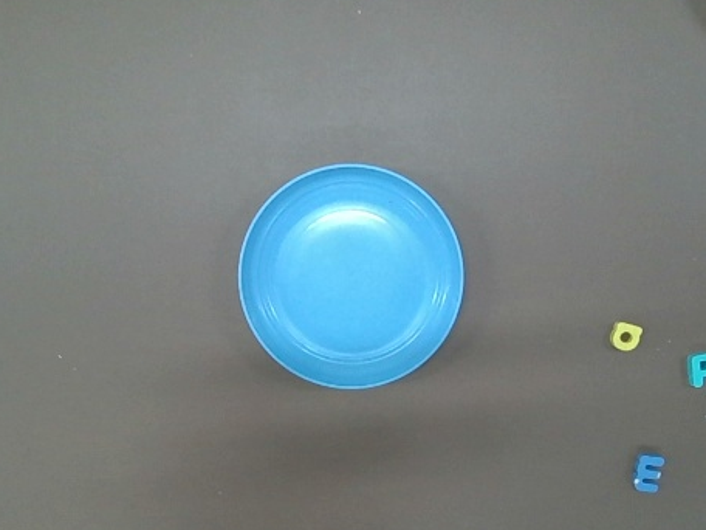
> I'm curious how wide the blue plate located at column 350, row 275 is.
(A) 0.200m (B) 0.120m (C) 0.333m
(A) 0.200m
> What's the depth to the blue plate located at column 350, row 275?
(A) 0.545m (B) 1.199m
(A) 0.545m
